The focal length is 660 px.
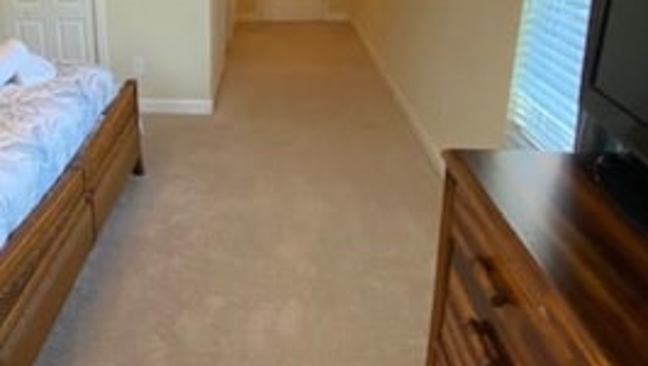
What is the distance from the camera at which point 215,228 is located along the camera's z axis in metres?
3.11

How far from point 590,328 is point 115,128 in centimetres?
248

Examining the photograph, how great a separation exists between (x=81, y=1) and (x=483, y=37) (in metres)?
2.67

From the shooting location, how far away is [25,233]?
1.92 meters

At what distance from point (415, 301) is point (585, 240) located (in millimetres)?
1607

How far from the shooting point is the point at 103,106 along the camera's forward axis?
3019 mm

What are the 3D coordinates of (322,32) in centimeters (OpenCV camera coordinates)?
(-4, -164, 726)

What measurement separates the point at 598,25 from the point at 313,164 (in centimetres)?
249

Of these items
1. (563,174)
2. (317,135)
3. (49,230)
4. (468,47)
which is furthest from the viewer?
(317,135)

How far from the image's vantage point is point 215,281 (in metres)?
2.71

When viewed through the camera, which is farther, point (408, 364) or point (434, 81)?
point (434, 81)

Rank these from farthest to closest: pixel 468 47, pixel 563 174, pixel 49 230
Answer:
1. pixel 468 47
2. pixel 49 230
3. pixel 563 174

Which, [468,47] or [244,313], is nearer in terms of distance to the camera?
[244,313]

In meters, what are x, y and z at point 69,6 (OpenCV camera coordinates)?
(-1.77, -1.23, 4.30)

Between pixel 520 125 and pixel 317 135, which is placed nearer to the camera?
pixel 520 125

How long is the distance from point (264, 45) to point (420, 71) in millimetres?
2641

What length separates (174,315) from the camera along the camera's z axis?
2481 mm

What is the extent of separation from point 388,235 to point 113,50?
8.02 feet

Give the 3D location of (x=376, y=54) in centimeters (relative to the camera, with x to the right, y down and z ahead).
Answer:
(43, -116, 610)

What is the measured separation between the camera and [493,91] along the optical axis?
3.09 meters

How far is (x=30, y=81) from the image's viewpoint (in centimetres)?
272

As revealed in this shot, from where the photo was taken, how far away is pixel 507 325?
3.96 feet

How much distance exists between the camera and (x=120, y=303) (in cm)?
251
